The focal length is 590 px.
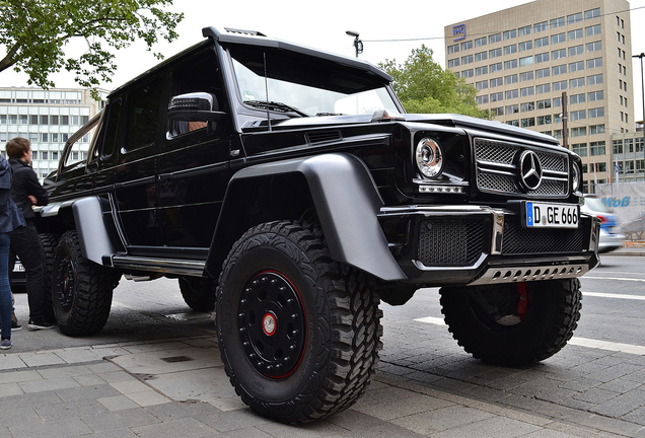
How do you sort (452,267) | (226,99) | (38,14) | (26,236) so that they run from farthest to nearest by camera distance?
(38,14)
(26,236)
(226,99)
(452,267)

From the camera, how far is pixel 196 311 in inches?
291

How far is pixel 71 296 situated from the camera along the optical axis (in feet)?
18.1

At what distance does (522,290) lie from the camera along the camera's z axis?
4086 mm

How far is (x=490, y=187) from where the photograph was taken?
121 inches

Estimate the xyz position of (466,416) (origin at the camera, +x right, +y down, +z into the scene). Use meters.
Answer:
(0.77, 1.07, 3.18)

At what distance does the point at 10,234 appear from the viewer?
558 cm

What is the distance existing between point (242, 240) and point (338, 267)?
0.66m

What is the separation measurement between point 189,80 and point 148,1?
47.5 ft

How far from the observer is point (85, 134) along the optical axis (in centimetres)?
657

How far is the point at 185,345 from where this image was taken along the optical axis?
5258 millimetres

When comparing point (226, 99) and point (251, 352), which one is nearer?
point (251, 352)

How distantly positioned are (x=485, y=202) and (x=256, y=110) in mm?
1621

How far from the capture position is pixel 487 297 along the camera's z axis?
13.2ft

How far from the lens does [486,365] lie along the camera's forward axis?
14.5 ft

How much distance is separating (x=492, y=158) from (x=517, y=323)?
1550 mm

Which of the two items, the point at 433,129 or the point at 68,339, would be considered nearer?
the point at 433,129

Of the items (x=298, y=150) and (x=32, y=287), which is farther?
(x=32, y=287)

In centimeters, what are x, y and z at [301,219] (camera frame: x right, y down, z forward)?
(-12, 0, 331)

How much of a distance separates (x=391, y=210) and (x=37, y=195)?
179 inches

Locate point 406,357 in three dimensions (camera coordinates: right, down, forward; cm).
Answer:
(68, 112, 477)

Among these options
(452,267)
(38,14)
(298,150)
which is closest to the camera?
(452,267)

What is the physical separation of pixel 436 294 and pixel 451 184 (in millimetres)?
6270
